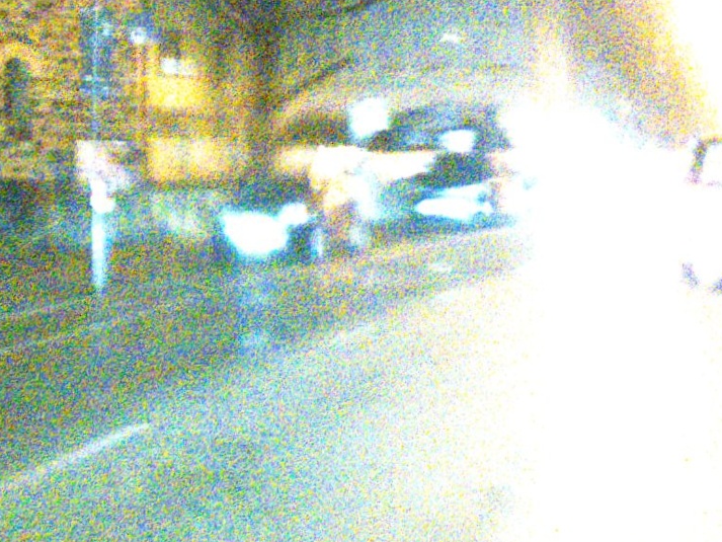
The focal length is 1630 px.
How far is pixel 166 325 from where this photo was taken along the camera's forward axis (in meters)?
17.3

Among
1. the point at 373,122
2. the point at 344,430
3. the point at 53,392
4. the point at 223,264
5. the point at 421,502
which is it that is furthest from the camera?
the point at 373,122

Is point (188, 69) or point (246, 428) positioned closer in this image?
point (246, 428)

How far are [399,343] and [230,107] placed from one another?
5593cm

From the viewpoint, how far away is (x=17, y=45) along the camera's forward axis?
3104cm

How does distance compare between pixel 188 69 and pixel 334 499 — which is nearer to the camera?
pixel 334 499

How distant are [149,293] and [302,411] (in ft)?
39.8

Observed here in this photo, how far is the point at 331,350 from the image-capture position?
14199 mm

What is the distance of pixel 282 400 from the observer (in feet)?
36.4

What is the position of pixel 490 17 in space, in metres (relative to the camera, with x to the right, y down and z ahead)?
(5.27, -9.85, 66.39)

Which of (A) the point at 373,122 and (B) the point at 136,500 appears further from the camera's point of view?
(A) the point at 373,122

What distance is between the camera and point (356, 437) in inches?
375

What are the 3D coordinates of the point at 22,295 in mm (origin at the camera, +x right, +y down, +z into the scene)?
(-4249, 273, 21340)

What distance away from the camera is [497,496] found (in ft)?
26.0

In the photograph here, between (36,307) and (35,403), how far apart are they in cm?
837

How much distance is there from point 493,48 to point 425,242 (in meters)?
28.1

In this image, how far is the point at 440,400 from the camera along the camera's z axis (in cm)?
1112

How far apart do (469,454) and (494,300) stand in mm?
9726

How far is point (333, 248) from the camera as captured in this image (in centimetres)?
2561

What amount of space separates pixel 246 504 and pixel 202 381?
14.9 ft

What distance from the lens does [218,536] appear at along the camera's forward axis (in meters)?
7.33

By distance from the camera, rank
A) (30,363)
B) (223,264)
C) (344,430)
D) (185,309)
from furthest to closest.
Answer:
1. (223,264)
2. (185,309)
3. (30,363)
4. (344,430)

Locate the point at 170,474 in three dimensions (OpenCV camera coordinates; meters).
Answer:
(-0.95, 0.97, 8.47)
